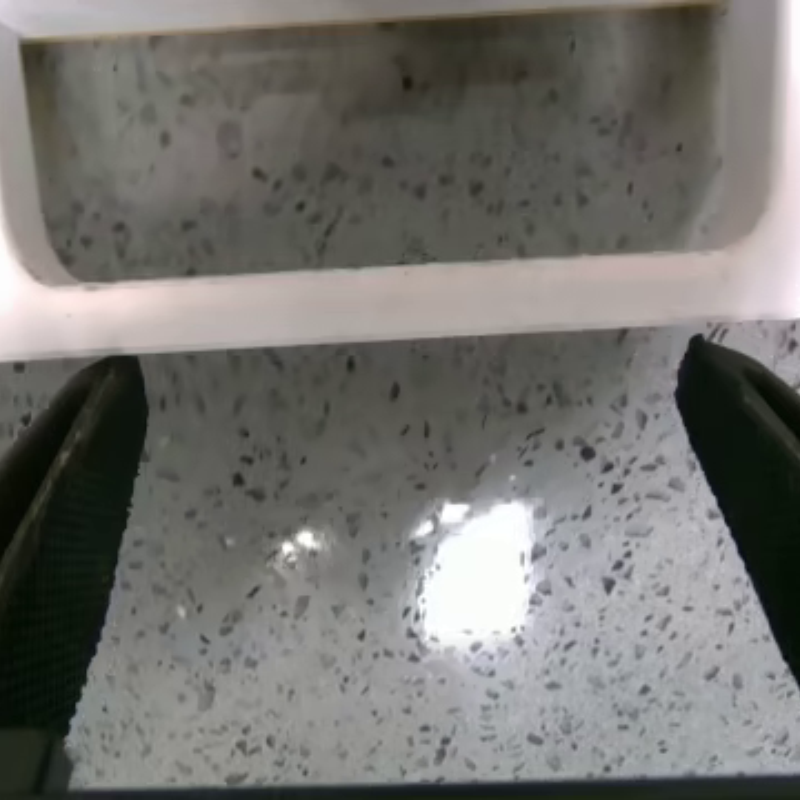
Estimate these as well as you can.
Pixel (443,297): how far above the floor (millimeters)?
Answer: 37
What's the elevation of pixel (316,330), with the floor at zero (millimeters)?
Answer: 35
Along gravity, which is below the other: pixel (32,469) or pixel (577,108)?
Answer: pixel (577,108)
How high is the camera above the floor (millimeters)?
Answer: 152
